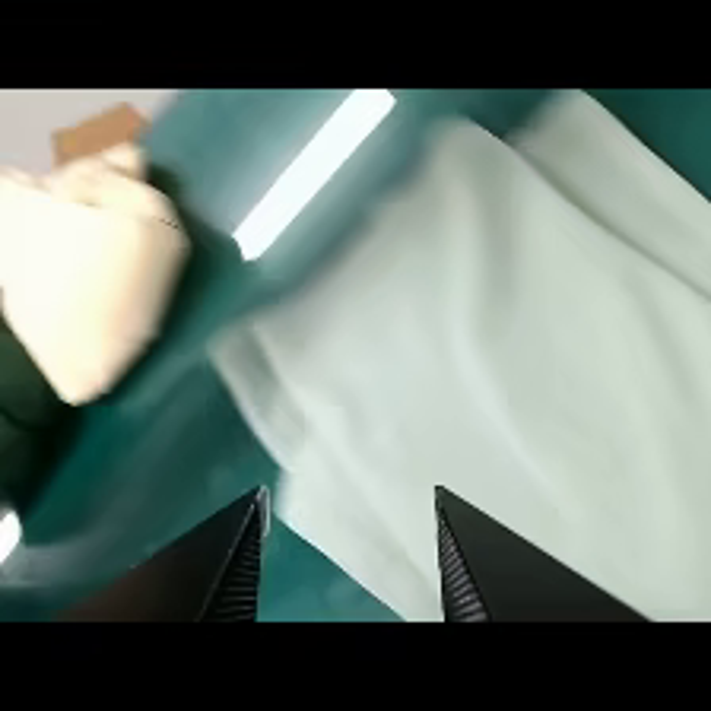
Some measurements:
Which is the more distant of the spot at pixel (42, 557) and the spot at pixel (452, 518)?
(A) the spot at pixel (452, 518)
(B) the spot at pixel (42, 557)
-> (B) the spot at pixel (42, 557)
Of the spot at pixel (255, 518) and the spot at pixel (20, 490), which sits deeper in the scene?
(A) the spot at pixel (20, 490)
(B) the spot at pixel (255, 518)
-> (A) the spot at pixel (20, 490)
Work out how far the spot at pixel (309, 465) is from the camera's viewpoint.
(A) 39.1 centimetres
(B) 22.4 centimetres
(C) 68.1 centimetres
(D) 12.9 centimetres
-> (A) 39.1 centimetres
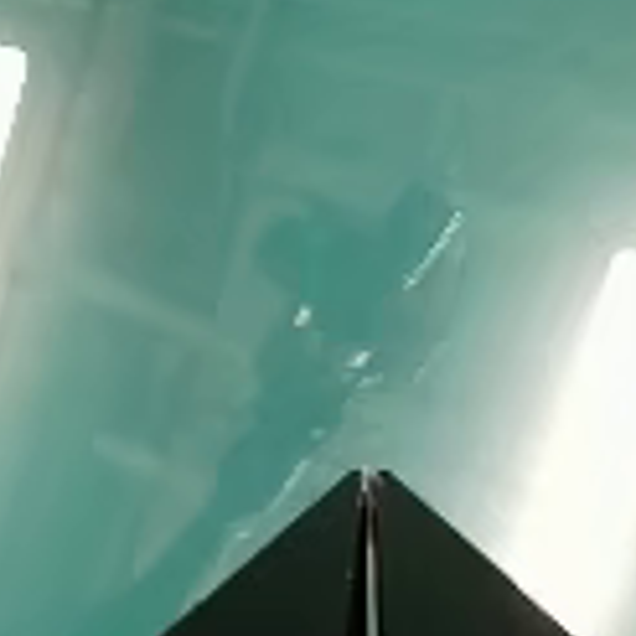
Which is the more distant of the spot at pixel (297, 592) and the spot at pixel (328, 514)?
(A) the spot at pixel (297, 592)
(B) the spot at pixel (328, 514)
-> (B) the spot at pixel (328, 514)
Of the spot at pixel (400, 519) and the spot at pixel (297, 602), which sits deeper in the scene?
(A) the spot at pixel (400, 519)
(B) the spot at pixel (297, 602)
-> (A) the spot at pixel (400, 519)
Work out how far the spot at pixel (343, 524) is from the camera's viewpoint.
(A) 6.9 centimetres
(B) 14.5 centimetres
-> (B) 14.5 centimetres
